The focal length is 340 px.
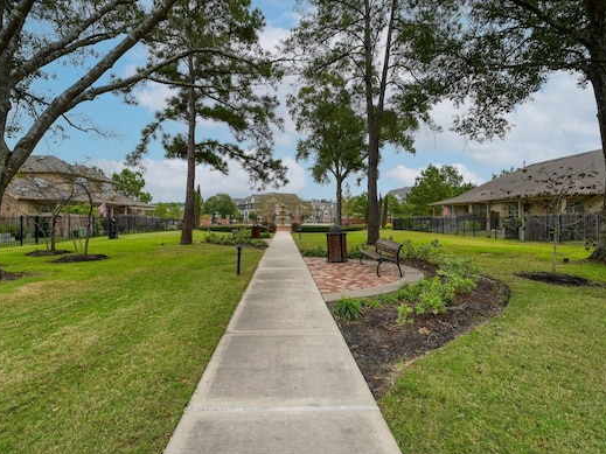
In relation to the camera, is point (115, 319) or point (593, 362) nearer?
point (593, 362)

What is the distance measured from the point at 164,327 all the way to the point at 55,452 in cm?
249

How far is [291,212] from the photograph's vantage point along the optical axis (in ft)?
170

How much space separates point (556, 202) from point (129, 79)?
11.7 metres

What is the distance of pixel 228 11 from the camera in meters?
13.1

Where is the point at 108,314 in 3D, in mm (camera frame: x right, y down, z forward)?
(-3120, 1396, 5252)

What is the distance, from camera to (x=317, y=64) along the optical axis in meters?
14.4

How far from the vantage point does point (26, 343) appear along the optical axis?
4.01 meters

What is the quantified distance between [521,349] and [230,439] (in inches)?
135

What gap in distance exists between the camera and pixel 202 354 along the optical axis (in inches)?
148

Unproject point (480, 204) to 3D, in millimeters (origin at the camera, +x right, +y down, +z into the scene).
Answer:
(17242, -2191, 34048)

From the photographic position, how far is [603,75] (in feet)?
33.8

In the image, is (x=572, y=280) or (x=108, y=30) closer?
(x=572, y=280)

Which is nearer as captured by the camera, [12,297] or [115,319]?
[115,319]

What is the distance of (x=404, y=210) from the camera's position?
50.0 m

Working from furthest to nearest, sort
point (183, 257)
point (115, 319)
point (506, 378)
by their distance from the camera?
1. point (183, 257)
2. point (115, 319)
3. point (506, 378)

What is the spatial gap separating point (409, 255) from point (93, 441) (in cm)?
1061

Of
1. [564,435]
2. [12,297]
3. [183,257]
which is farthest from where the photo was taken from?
[183,257]

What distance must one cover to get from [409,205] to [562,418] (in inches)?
1860

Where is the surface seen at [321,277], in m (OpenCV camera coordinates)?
(0.45, 1.26, 8.56)

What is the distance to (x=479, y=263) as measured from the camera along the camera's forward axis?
11.0 metres

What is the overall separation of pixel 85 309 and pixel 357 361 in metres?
4.62

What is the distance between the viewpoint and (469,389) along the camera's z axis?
3102mm
